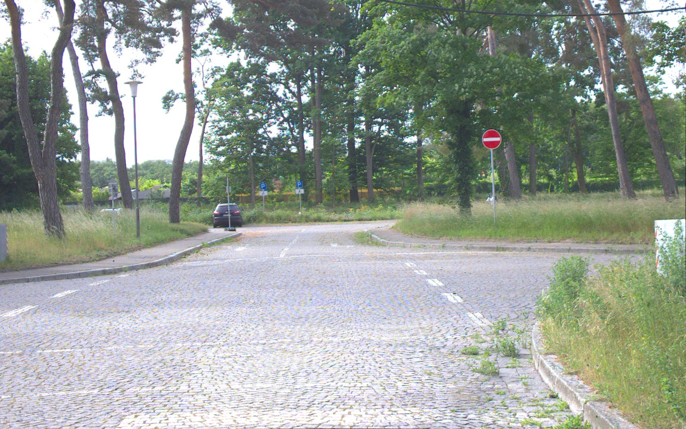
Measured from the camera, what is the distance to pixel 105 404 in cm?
914

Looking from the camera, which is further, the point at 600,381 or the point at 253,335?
the point at 253,335

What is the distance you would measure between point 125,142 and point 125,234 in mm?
26001

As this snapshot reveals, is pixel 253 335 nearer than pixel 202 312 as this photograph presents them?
Yes

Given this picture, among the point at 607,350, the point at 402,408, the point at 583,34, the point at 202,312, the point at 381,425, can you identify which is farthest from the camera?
the point at 583,34

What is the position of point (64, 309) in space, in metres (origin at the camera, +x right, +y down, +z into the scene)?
(-3.96, 1.42, 17.55)

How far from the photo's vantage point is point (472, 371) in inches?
418

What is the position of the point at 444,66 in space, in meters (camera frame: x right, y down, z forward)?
(3.32, -4.55, 39.12)

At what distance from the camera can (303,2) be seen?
53902mm

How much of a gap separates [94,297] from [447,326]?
7595 mm

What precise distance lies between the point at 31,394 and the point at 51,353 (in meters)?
2.82

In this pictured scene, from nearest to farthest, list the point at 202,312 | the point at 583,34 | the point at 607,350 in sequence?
the point at 607,350
the point at 202,312
the point at 583,34

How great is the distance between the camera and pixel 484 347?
39.6ft

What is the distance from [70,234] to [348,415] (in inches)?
1101

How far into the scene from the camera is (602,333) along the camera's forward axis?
1036cm

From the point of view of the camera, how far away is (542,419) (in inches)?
335

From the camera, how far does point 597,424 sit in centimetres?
802

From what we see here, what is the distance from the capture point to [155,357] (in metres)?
11.9

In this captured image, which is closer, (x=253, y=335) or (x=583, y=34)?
(x=253, y=335)

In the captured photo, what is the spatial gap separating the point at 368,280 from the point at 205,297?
391 centimetres

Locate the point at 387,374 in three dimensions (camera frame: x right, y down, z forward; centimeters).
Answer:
(40, 138, 1036)

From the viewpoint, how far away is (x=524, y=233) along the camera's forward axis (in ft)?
117

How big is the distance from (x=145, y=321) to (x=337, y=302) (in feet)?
10.1
